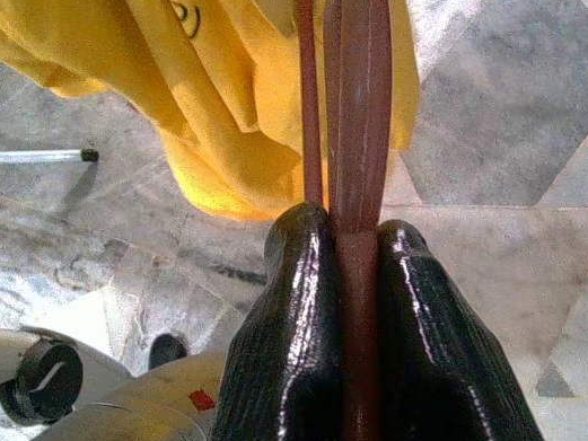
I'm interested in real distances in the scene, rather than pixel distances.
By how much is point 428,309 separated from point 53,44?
19.9cm

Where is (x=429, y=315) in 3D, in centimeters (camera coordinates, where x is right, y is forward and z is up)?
(1.9, 6.3, -1.3)

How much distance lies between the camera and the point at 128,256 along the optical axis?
0.877 meters

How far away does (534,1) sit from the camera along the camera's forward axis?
0.885 meters

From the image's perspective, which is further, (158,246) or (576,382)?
(158,246)

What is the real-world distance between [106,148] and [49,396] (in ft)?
2.041

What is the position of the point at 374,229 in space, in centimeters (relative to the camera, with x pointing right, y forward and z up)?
(1.5, 8.7, -0.2)

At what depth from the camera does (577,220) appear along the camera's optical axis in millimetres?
740

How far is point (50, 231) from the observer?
0.935 m

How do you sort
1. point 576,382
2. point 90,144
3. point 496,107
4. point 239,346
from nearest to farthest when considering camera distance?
point 239,346
point 576,382
point 496,107
point 90,144

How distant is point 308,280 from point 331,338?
10 millimetres

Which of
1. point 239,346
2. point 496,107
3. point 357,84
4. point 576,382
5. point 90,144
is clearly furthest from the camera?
point 90,144

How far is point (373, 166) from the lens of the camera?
8.6 cm

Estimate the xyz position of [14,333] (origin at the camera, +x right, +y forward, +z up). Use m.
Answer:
(-0.281, 0.470, -0.114)

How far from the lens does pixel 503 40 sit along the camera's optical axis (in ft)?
2.858

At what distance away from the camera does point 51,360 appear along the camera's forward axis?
47.0 cm

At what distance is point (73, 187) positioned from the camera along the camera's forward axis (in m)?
0.958

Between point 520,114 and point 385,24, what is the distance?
2.761ft

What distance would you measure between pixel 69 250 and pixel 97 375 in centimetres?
45.0

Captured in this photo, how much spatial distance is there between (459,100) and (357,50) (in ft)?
2.753

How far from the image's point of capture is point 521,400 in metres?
0.059

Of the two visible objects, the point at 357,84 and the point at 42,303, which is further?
the point at 42,303
